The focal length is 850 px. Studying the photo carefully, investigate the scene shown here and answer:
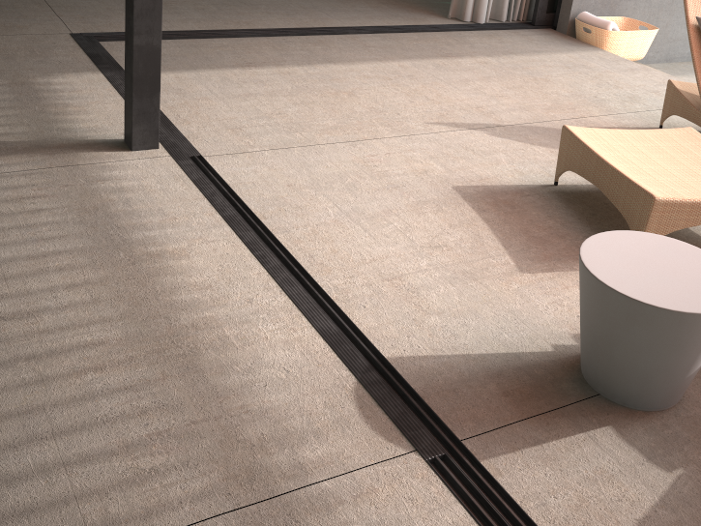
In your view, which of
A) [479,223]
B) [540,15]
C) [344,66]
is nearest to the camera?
[479,223]

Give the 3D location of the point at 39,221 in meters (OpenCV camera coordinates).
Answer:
(-1.12, -0.15, 3.13)

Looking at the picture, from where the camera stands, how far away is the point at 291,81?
493 centimetres

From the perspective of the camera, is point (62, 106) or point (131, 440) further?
point (62, 106)

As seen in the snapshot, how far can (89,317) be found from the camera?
104 inches

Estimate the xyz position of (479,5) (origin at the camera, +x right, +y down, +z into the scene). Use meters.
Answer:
(1.03, -2.06, 6.65)

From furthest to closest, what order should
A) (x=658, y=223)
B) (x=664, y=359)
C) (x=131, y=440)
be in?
(x=658, y=223)
(x=664, y=359)
(x=131, y=440)

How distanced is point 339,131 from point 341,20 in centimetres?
232

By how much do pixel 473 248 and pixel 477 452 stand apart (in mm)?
1150

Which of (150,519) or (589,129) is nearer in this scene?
(150,519)

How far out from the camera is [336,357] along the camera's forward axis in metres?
2.60

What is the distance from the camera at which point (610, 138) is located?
12.5ft

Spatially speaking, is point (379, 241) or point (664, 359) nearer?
point (664, 359)

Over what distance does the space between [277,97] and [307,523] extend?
3033 mm

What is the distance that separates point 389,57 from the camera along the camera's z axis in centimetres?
561

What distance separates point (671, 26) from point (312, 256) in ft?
18.3

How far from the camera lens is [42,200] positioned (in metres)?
3.27

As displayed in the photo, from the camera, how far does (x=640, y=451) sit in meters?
2.40

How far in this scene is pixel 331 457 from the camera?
2229 mm

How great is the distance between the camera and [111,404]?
232 centimetres

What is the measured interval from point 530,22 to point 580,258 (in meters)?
4.97

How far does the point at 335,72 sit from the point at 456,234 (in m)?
2.13

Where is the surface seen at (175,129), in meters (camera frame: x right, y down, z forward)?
(-0.83, -0.63, 4.03)
